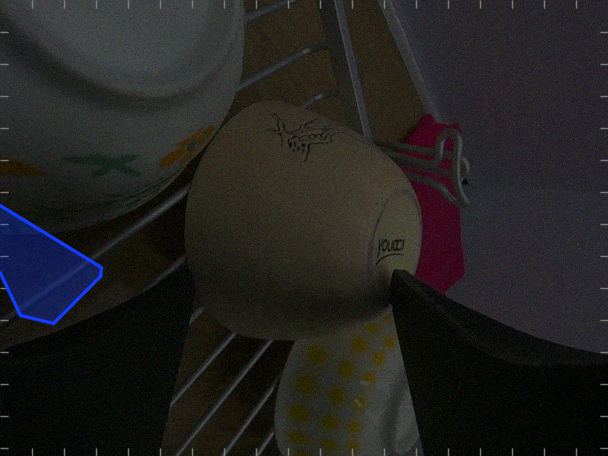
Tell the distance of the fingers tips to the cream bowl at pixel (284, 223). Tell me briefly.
Estimated at 2.9 centimetres.

